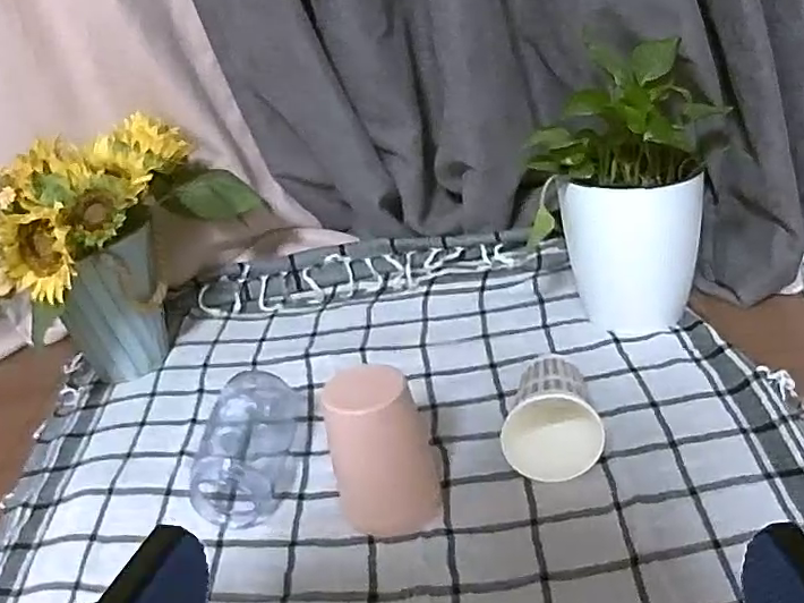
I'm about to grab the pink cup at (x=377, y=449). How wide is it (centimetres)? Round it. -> about 7 cm
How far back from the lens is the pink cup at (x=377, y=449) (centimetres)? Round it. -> about 45 cm
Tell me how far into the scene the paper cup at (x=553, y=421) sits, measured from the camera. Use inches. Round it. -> about 19 in
